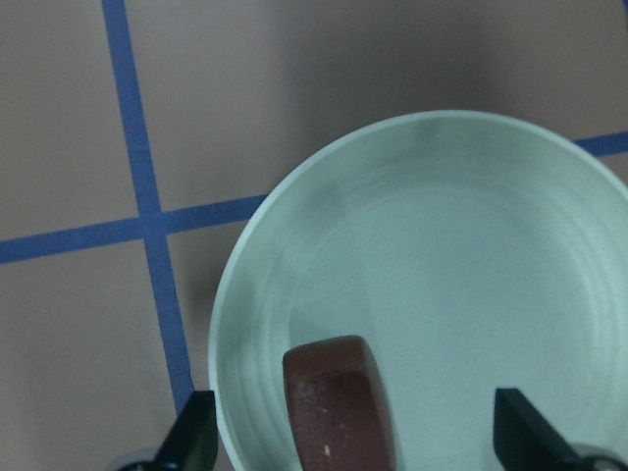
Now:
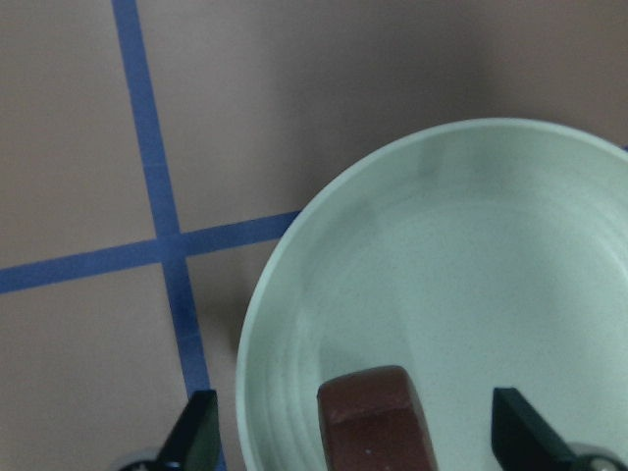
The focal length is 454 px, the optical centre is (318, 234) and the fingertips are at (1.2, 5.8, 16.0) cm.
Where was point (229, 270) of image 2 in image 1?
[207, 247]
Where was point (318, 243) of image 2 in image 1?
[288, 222]
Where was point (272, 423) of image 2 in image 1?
[243, 388]
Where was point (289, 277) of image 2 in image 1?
[261, 252]
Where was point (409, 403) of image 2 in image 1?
[362, 367]
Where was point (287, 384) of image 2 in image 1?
[259, 352]
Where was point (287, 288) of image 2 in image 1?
[259, 264]
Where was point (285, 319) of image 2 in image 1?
[256, 293]
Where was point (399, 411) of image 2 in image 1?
[353, 374]
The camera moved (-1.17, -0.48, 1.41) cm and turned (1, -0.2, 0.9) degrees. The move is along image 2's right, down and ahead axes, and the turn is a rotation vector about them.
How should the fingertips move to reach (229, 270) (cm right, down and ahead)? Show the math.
Match in image 1: (207, 247)
Lens distortion: small
Corrected for the turn = (207, 247) rotated by (-1, 0.2, -0.9) degrees = (209, 257)
Parallax in x = 209 − 229 = -20 px
Pixels from centre = 209 − 318 = -109 px
Depth = (focal length × move right − pixels from centre × move ahead) ÷ parallax = (454 × (-1.17) − (-109) × 1.41) ÷ (-20) = (-531.18 − (-153.69)) ÷ (-20) = -377.49 ÷ (-20) = 18.9 cm
Right of the camera = (x − centre x) × depth ÷ focal length = (229 − 318) × 18.9 ÷ 454 = -3.7 cm
Down from the camera = (y − centre y) × depth ÷ focal length = (270 − 234) × 18.9 ÷ 454 = 1.5 cm
From the fingertips = (right, down, depth) − fingertips = (-3.7, 1.5, 18.9) − (1.2, 5.8, 16.0) = (-4.9, -4.3, 2.9) cm
Would closing now pinch that exact spot? no
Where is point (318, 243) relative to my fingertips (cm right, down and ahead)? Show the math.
Match in image 1: (288, 222)
Lens distortion: small
Corrected for the turn = (288, 222) rotated by (-1, 0.2, -0.9) degrees = (289, 230)
Parallax in x = 289 − 318 = -29 px
Pixels from centre = 289 − 318 = -29 px
Depth = (focal length × move right − pixels from centre × move ahead) ÷ parallax = (454 × (-1.17) − (-29) × 1.41) ÷ (-29) = (-531.18 − (-40.89)) ÷ (-29) = -490.29 ÷ (-29) = 16.9 cm
Right of the camera = (x − centre x) × depth ÷ focal length = (318 − 318) × 16.9 ÷ 454 = 0.0 cm
Down from the camera = (y − centre y) × depth ÷ focal length = (243 − 234) × 16.9 ÷ 454 = 0.3 cm
From the fingertips = (right, down, depth) − fingertips = (0.0, 0.3, 16.9) − (1.2, 5.8, 16.0) = (-1.2, -5.5, 0.9) cm
Would closing now pinch that exact spot? no
